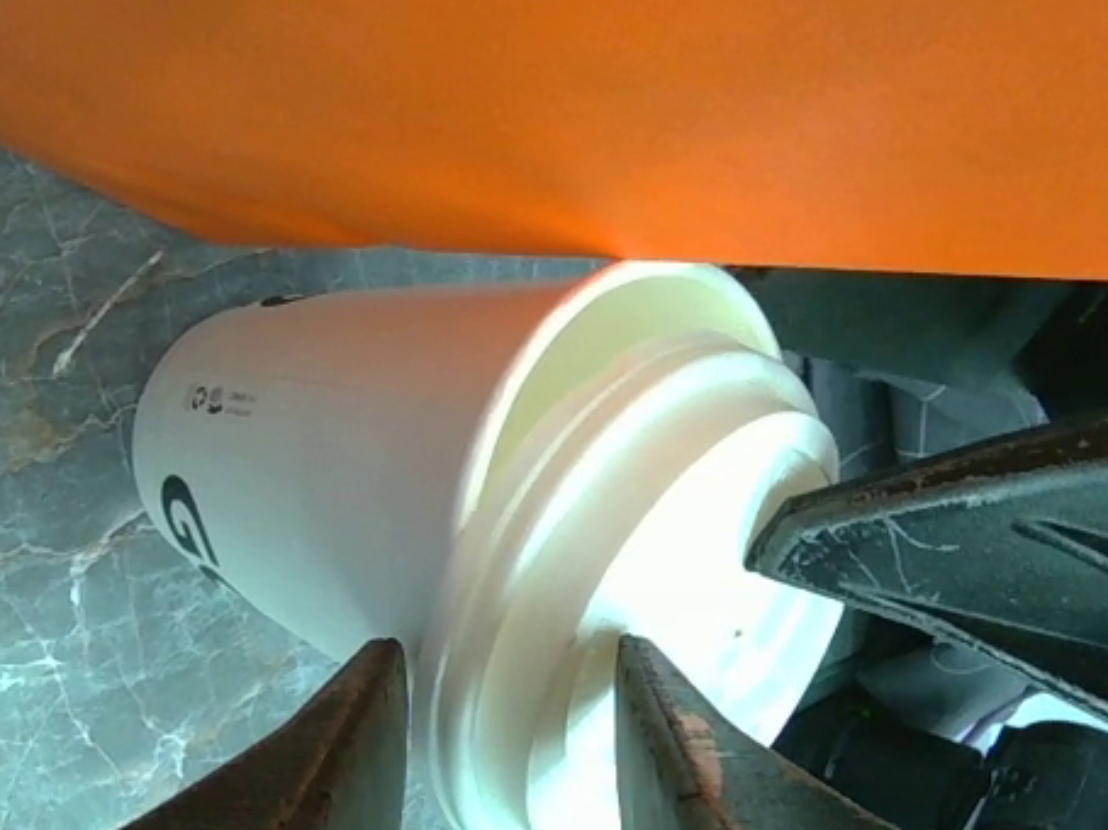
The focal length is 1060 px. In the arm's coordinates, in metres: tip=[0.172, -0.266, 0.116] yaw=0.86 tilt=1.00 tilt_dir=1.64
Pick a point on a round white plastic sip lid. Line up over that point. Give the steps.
Round white plastic sip lid: at (607, 531)
Spot straight below the gripper: (507, 665)
Offset right in the picture: about 0.001 m
Offset up in the picture: about 0.022 m
Picture right, in the arm's axes = (cos(yaw), sin(yaw)) = (cos(0.86), sin(0.86)) = (0.652, 0.758)
Picture up, in the arm's axes = (-sin(yaw), cos(yaw)) = (-0.758, 0.652)
Move = offset right * picture right + offset up * picture up = 0.001 * (0.652, 0.758) + 0.022 * (-0.758, 0.652) = (-0.016, 0.015) m
Goal = tip + move = (0.172, -0.266) + (-0.016, 0.015) = (0.156, -0.251) m
Distance to move = sqrt((-0.016)^2 + 0.015^2) = 0.022 m
Lined up to begin with (within 0.02 m)? 0.022 >= 0.02, so no
